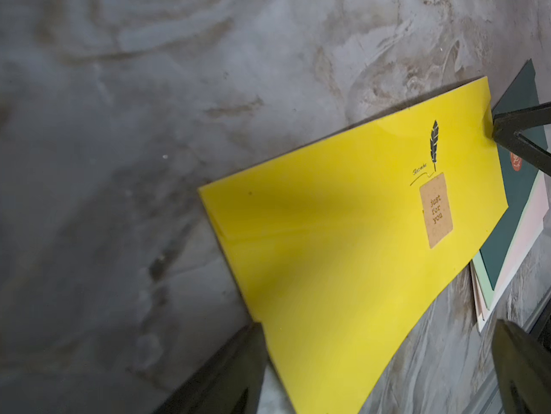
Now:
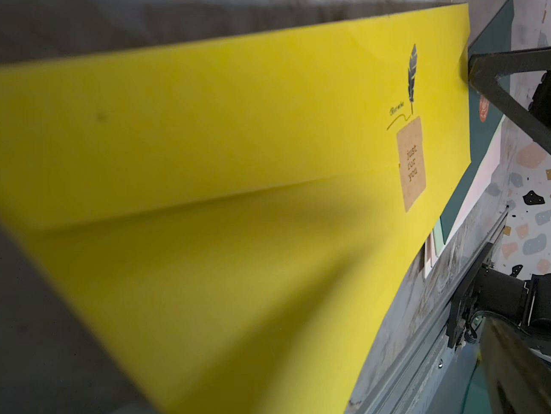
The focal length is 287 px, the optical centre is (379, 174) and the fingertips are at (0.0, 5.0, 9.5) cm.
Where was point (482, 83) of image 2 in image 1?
[504, 139]
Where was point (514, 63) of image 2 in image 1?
[529, 120]
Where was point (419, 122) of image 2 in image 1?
[443, 177]
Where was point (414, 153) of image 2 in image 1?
[438, 201]
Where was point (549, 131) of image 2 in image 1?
out of view
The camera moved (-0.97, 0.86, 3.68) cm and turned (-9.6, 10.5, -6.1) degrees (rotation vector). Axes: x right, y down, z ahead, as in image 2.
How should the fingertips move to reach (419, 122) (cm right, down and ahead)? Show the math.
In image 1: (443, 177)
Lens distortion: small, but non-square pixels can throw off triangulation
Depth by eye ~ 14.8 cm
Right of the camera ~ 2.1 cm
Down from the camera ~ -2.5 cm
From the fingertips = (right, down, depth) - fingertips = (2.1, -2.5, 14.8) - (0.0, 5.0, 9.5) = (2.1, -7.5, 5.3) cm
Between the fingers? no
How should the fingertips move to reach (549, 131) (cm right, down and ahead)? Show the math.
In image 1: out of view, so can't triangulate
Depth by eye ~ 17.3 cm
Right of the camera ~ 10.3 cm
Down from the camera ~ -2.4 cm
From the fingertips = (right, down, depth) - fingertips = (10.3, -2.4, 17.3) - (0.0, 5.0, 9.5) = (10.3, -7.4, 7.8) cm
Between the fingers? no
